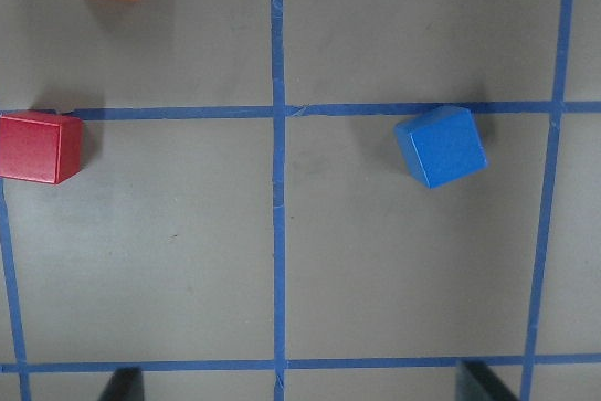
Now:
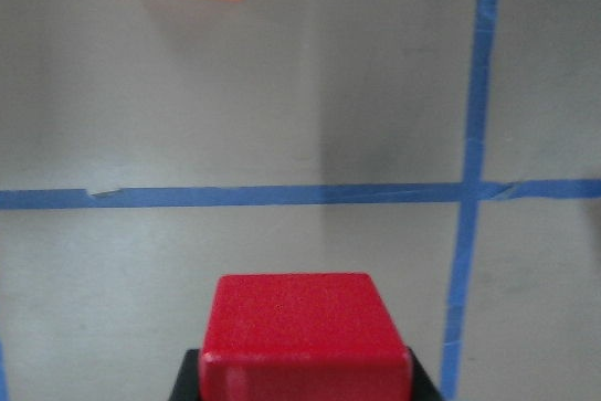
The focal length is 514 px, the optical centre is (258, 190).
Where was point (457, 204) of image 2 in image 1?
[272, 119]
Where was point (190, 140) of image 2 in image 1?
[113, 81]
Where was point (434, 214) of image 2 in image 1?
[259, 125]
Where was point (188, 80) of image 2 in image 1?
[111, 45]
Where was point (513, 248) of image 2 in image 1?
[308, 146]
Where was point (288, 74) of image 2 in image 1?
[167, 42]
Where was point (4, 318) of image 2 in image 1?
[7, 190]
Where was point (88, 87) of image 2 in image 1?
[55, 50]
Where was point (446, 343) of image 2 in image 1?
[274, 207]
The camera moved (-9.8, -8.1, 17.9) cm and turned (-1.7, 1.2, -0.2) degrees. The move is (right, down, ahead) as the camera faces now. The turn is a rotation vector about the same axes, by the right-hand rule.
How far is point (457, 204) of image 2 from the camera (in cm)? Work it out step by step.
Match in image 1: (272, 119)
Lens distortion: small
With the camera's turn undone = (272, 119) rotated by (1.7, -1.2, 0.2) degrees = (262, 103)
Shift in x = 262 − 457 = -195 px
Pixels from centre = 262 − 258 = 4 px
Depth = (focal length × move right − pixels from centre × move ahead) / shift = (514 × (-9.8) − 4 × 17.9) / (-195) = (-5037.2 − 71.6) / (-195) = -5108.8 / (-195) = 26.2 cm
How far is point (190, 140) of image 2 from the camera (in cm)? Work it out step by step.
Match in image 1: (113, 81)
Lens distortion: small
With the camera's turn undone = (113, 81) rotated by (1.7, -1.2, 0.2) degrees = (101, 64)
Shift in x = 101 − 190 = -89 px
Pixels from centre = 101 − 258 = -157 px
Depth = (focal length × move right − pixels from centre × move ahead) / shift = (514 × (-9.8) − (-157) × 17.9) / (-89) = (-5037.2 − (-2810.3)) / (-89) = -2226.9 / (-89) = 25.0 cm
